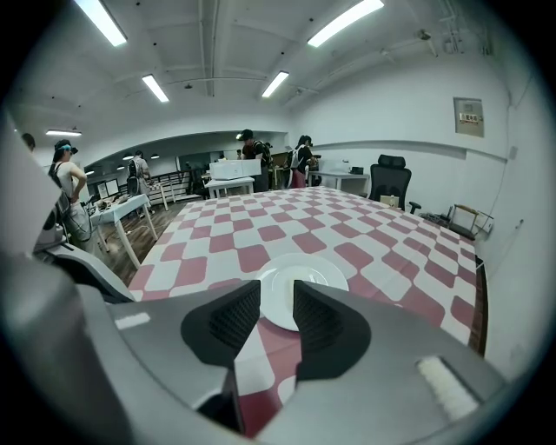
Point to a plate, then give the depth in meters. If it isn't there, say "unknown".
column 320, row 271, 0.23 meters
